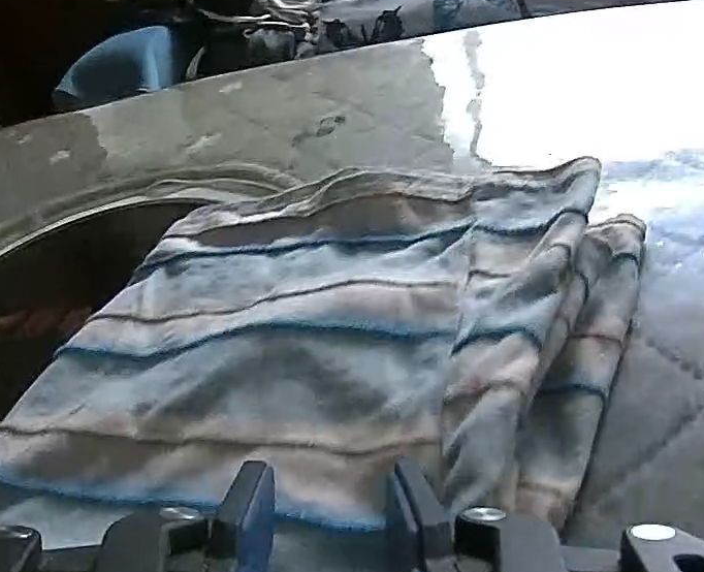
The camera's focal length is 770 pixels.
Distance of pixel (362, 272) from the lens (m)? Digits only.
0.262

quick check: pixel (68, 216) or pixel (647, 470) closer to cam?
pixel (647, 470)

distance from pixel (395, 73) to pixel (68, 216) (m)? Digits only.
0.243

Is the distance from the camera to pixel (63, 358) smaller than the distance from the camera to pixel (99, 61)?
yes

Which of pixel (699, 86) and pixel (395, 73) is at the greater distance from the camera?
pixel (395, 73)

